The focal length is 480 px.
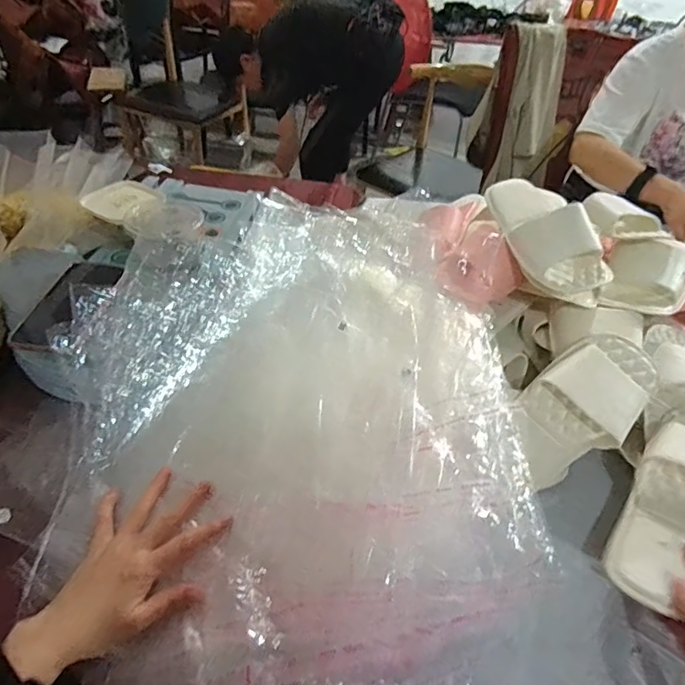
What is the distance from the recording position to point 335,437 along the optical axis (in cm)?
51.5

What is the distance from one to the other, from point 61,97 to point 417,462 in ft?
8.75

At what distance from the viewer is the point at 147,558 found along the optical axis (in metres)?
0.46

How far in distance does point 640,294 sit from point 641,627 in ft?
1.42

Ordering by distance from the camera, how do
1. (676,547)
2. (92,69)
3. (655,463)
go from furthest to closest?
1. (92,69)
2. (655,463)
3. (676,547)

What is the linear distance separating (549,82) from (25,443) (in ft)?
4.74

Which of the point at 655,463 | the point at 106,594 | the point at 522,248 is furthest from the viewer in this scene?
the point at 522,248

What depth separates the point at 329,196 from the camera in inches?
42.06

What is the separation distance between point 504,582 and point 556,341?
1.176ft

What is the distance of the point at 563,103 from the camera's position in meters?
1.36

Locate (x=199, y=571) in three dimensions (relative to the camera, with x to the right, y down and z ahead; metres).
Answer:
(-0.139, 0.223, 0.471)

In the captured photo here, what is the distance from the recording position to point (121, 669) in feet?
1.41

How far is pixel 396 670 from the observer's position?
0.43 metres

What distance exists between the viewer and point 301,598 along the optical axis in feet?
1.44

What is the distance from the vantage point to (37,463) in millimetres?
545

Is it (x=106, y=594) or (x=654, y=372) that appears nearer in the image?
(x=106, y=594)

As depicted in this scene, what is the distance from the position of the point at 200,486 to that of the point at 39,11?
261.5cm

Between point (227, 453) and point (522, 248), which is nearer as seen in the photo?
point (227, 453)

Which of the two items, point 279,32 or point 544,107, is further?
point 279,32

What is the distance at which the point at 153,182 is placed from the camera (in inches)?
36.97

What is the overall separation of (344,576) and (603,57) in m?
1.48

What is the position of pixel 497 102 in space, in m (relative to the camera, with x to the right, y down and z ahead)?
(0.435, -0.673, 1.356)

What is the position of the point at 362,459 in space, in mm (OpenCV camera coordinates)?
(21, 119, 494)
